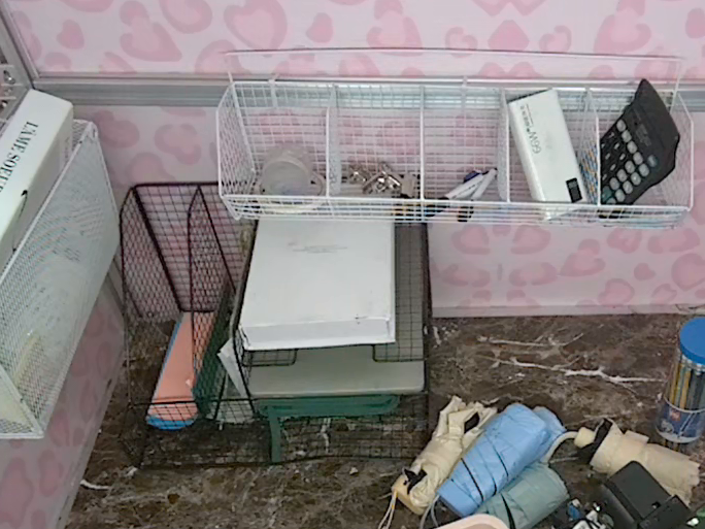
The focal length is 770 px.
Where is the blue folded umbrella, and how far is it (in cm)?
(515, 437), 99.2 cm
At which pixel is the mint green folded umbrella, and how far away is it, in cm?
(533, 498), 97.0 cm
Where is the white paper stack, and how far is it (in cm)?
(330, 283), 92.5 cm
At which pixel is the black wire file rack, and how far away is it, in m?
(246, 340), 0.900 m
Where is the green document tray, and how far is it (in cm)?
(372, 379), 94.2 cm
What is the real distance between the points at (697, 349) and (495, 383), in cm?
32.9
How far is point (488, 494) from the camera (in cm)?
96.5
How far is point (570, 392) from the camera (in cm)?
113.3
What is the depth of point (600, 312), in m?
1.247
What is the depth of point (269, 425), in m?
0.982
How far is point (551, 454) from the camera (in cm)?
103.3
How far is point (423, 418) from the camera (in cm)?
108.9
